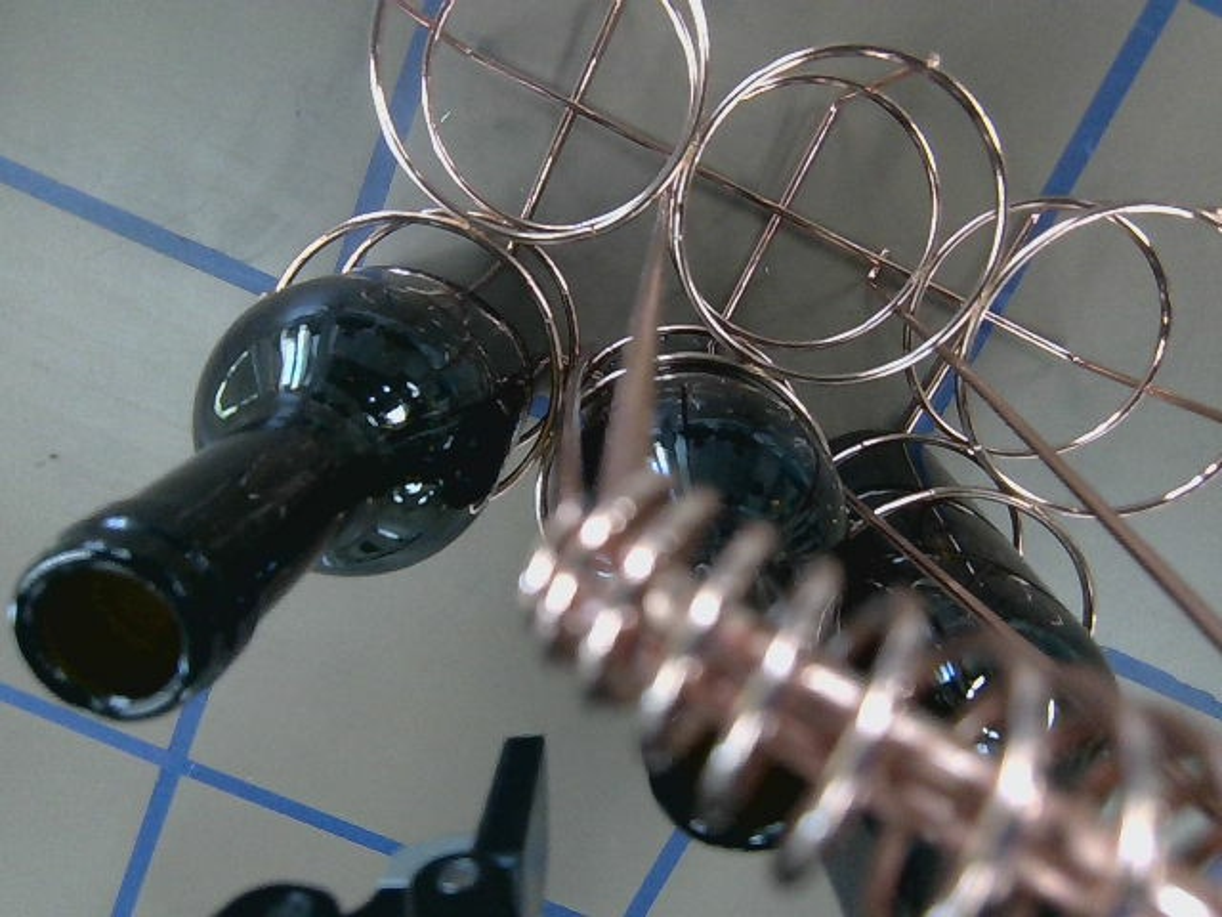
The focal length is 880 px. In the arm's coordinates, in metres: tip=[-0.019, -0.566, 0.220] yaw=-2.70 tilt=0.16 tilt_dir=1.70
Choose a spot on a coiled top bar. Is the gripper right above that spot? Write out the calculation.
Coiled top bar: at (764, 667)
Where the gripper would land: (670, 469)
Gap right in the image ≈ 0.009 m
Gap up in the image ≈ 0.045 m (measured parallel to the ground, though from here the point appears below the landing spot)
Image right, in the arm's axes = (cos(yaw), sin(yaw)) = (cos(-2.70), sin(-2.70)) = (-0.904, -0.427)
Image up, in the arm's axes = (-sin(yaw), cos(yaw)) = (0.427, -0.904)
Move = gap right × image right + gap up × image up = 0.009 × (-0.904, -0.427) + 0.045 × (0.427, -0.904) = (0.011, -0.045) m
New position = tip + move = (-0.019, -0.566) + (0.011, -0.045) = (-0.008, -0.611) m
Length of the move = √(0.011² + (-0.045)²) = 0.046 m
Lined up (within 0.02 m)? 0.046 ≥ 0.02, so no
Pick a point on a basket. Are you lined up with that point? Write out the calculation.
Basket: at (554, 94)
Where the gripper would land: (670, 469)
Gap right in the image ≈ -0.042 m
Gap up in the image ≈ 0.147 m
Image right, in the arm's axes = (cos(yaw), sin(yaw)) = (cos(-2.70), sin(-2.70)) = (-0.904, -0.427)
Image up, in the arm's axes = (-sin(yaw), cos(yaw)) = (0.427, -0.904)
Move = gap right × image right + gap up × image up = -0.042 × (-0.904, -0.427) + 0.147 × (0.427, -0.904) = (0.101, -0.115) m
New position = tip + move = (-0.019, -0.566) + (0.101, -0.115) = (0.082, -0.681) m
Length of the move = √(0.101² + (-0.115)²) = 0.153 m
Lined up (within 0.02 m)? 0.153 ≥ 0.02, so no
